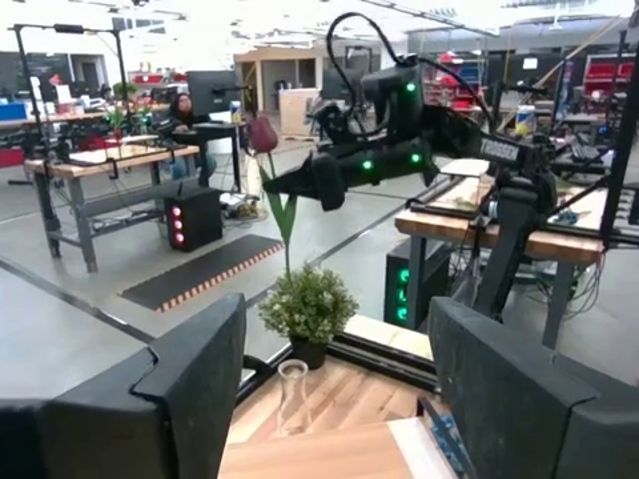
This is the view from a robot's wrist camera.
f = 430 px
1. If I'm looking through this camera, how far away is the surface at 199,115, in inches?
approx. 172.0 inches
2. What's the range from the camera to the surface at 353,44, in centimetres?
approx. 498.5 centimetres
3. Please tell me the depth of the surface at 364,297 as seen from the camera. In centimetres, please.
approx. 300.7 centimetres
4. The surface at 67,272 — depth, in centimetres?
approx. 339.0 centimetres
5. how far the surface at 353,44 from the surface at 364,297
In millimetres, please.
approx. 3309 millimetres
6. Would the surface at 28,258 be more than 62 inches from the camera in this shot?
yes
